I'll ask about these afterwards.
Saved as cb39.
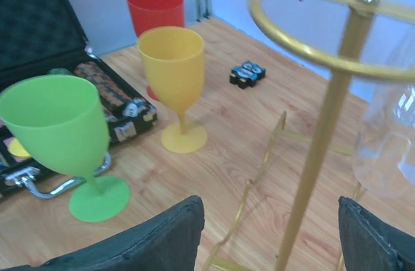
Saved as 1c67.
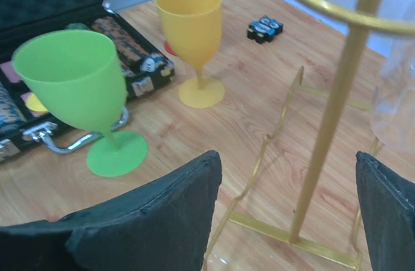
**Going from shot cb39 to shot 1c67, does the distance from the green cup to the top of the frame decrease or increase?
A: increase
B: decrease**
B

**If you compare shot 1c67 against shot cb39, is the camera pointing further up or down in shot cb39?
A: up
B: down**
A

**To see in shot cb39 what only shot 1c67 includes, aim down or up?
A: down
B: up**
A

